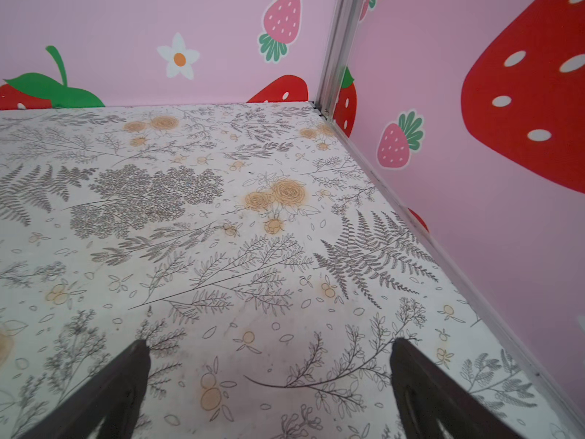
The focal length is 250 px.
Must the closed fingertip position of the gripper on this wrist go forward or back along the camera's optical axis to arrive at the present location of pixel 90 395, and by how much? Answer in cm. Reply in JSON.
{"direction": "back", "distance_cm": 3.3}

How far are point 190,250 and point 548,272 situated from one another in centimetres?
31.9

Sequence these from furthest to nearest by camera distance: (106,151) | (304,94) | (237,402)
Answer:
(304,94), (106,151), (237,402)

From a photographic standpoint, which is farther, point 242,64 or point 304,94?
point 304,94

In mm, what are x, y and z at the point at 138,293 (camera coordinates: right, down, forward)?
(-125, 56, 188)

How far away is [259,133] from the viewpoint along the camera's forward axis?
370 mm

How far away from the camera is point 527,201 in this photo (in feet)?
0.804

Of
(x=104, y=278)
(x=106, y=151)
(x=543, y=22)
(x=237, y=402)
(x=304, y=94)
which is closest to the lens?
(x=237, y=402)

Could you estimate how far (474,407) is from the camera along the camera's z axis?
0.068 m

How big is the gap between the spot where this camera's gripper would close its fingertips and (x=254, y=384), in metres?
0.092

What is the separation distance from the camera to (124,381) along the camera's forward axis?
0.244 ft

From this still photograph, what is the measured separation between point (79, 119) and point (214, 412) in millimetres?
397

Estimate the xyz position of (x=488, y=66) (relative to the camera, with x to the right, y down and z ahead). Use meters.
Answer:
(0.191, -0.141, 0.257)

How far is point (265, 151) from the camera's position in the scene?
1.125ft

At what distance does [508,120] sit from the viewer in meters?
0.250

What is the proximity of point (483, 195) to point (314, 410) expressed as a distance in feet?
0.847

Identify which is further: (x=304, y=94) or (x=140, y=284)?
(x=304, y=94)

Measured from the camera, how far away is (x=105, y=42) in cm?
32.6

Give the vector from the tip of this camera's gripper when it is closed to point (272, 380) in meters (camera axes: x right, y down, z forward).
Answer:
(-0.005, 0.055, 0.075)

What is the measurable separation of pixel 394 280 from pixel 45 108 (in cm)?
54.7

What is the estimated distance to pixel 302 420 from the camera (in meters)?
0.160

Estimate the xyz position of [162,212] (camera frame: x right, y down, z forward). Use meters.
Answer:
(-0.137, -0.007, 0.243)

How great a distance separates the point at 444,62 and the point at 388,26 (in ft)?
0.372

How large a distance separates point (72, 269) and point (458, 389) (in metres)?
0.258

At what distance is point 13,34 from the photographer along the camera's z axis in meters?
0.287

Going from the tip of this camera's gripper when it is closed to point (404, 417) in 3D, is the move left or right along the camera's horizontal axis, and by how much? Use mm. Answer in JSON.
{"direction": "right", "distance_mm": 48}

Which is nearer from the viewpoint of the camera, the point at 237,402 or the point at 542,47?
the point at 237,402
